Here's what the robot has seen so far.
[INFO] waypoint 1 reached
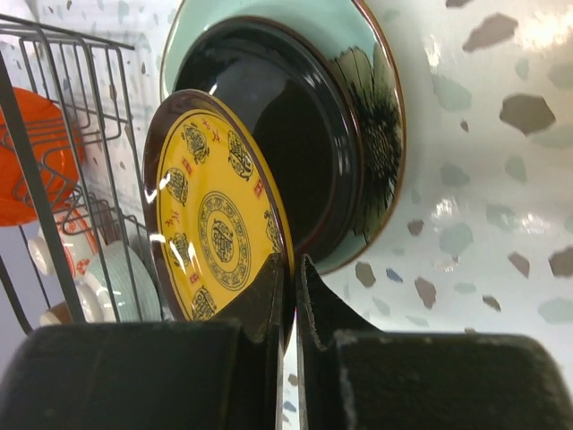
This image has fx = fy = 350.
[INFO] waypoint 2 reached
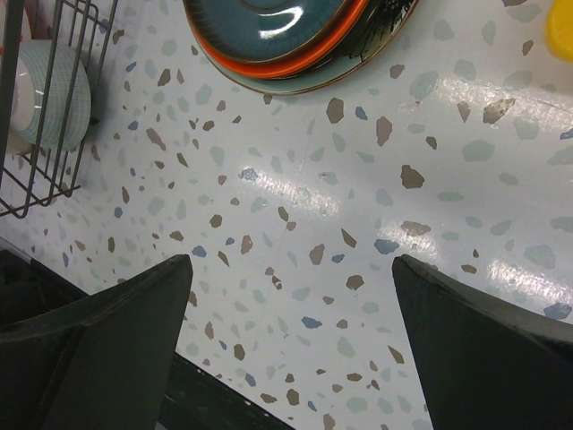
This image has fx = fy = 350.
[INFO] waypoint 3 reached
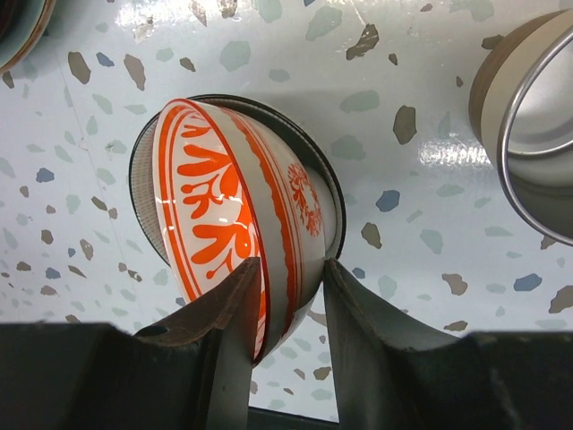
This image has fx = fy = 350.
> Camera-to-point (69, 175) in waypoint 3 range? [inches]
10.3 in
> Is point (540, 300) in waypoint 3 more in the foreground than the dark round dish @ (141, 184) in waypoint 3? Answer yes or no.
no
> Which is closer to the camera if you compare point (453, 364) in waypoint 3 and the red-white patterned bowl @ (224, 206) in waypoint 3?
point (453, 364) in waypoint 3
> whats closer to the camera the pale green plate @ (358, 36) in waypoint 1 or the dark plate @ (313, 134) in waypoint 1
the pale green plate
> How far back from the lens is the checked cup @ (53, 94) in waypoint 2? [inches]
12.8 in
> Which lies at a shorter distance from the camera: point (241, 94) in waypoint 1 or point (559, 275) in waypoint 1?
point (559, 275) in waypoint 1
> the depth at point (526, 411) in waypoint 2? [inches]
2.6 in
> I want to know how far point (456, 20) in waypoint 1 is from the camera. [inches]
6.1 in
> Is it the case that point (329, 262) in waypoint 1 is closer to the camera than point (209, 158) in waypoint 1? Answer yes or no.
no
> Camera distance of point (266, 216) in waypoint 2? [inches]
12.6 in
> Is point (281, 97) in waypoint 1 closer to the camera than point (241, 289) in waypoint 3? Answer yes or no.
no
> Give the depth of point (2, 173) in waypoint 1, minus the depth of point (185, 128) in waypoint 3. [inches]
7.7 in
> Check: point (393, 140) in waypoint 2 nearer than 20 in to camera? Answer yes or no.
yes
